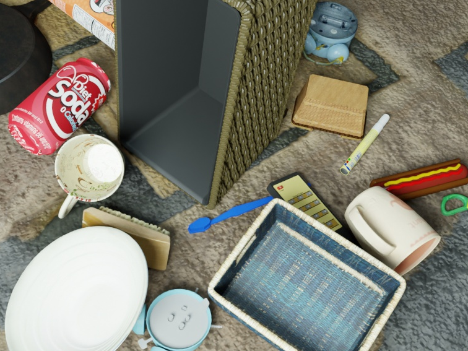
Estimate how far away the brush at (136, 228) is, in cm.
71.3
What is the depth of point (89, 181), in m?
0.684
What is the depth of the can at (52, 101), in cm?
79.0
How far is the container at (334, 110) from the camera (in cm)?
84.9
